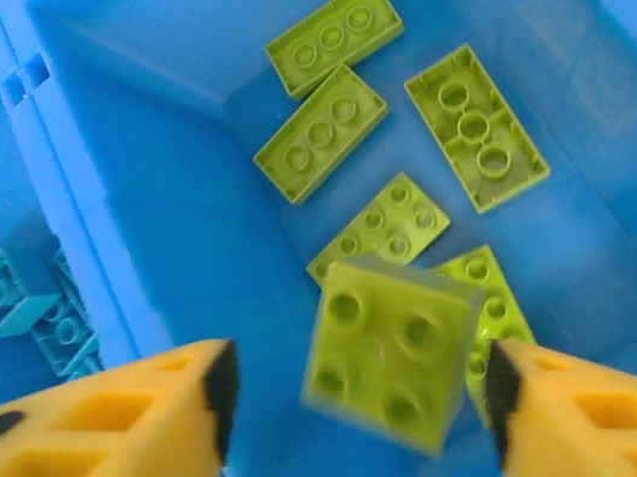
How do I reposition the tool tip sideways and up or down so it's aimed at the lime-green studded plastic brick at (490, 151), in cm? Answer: 5.4 centimeters right, 0.0 centimeters up.
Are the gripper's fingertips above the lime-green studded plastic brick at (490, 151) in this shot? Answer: No.
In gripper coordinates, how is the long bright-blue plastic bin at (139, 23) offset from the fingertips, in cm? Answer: 8.7 centimeters left, 5.0 centimeters up, 12.2 centimeters forward.
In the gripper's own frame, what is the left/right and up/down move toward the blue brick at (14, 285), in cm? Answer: 17.3 centimeters left, 7.3 centimeters down.
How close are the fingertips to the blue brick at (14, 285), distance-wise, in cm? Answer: 22.1 centimeters.
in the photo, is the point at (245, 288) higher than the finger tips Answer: Yes.
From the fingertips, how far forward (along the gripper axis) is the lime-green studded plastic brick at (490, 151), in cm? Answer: 11.3 centimeters.
